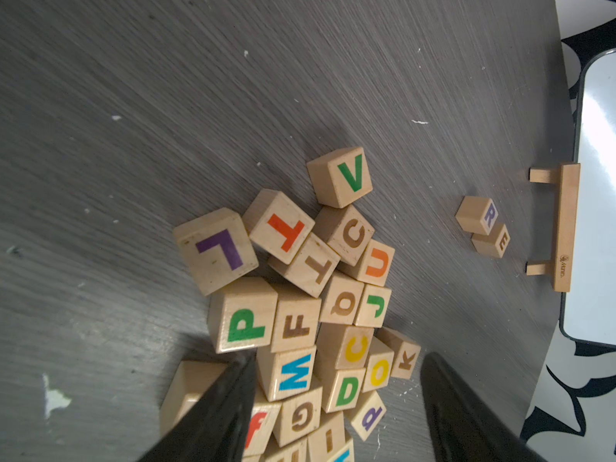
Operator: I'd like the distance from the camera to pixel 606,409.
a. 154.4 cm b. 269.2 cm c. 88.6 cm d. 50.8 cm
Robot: d
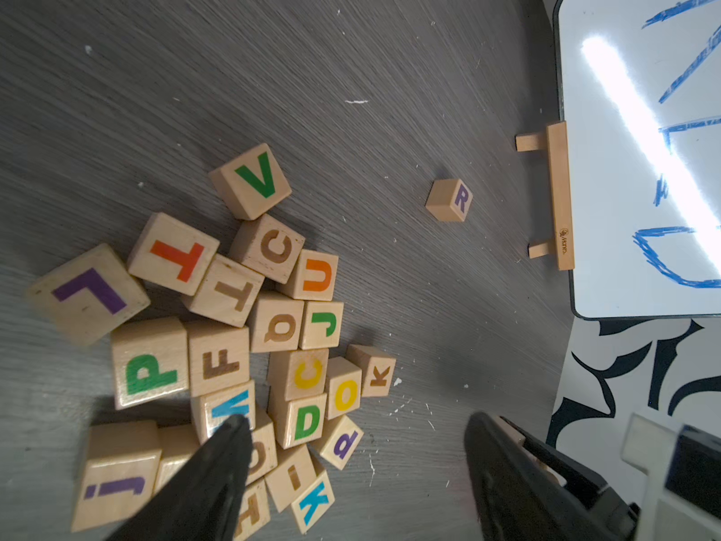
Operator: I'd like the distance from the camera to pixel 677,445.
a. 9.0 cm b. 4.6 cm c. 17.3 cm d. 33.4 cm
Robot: c
